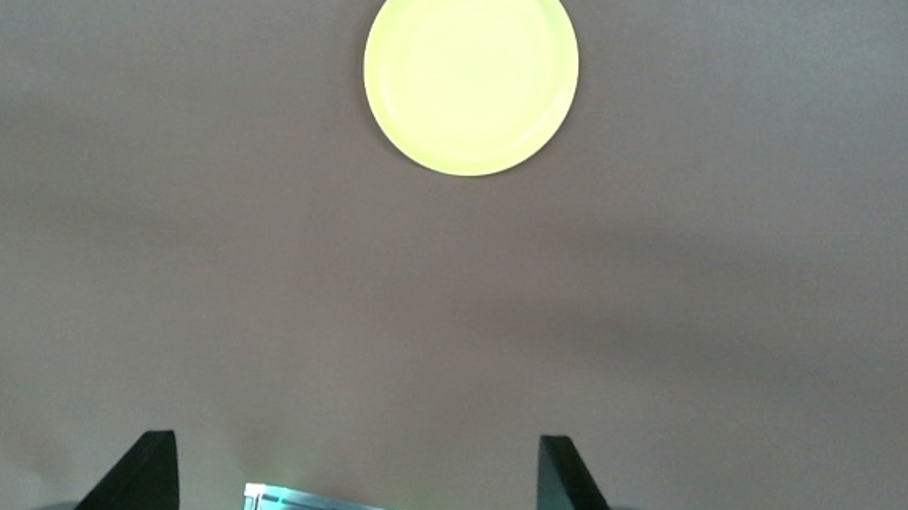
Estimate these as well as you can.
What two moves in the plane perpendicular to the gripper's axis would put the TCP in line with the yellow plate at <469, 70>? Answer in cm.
Right: 7.2 cm, up: 15.4 cm
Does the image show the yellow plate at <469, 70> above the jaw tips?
Yes
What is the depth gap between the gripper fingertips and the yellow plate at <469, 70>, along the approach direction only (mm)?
Roughly 399 mm
